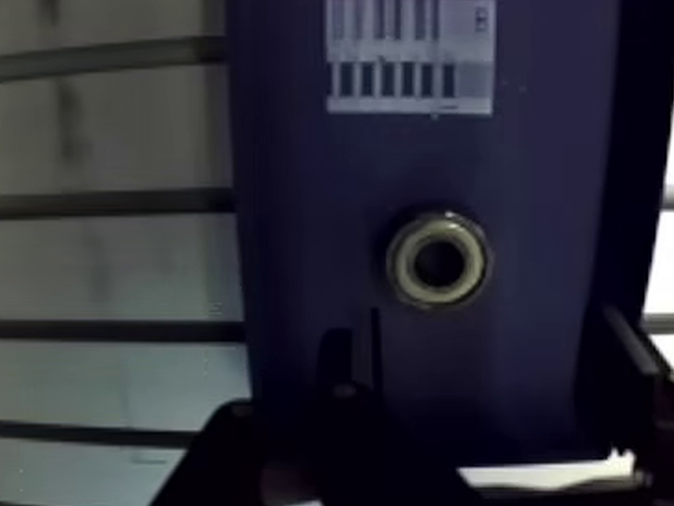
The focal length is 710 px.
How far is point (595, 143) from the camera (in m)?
0.214
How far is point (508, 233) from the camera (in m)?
0.227
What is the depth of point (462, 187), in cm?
22.1
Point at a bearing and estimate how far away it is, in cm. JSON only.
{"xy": [436, 259], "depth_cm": 22.6}
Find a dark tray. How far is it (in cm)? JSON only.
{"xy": [300, 130], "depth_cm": 21.3}
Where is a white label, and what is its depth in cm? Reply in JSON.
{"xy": [412, 54], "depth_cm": 20.4}
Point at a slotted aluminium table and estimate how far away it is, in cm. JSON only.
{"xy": [6, 130], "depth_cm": 21.9}
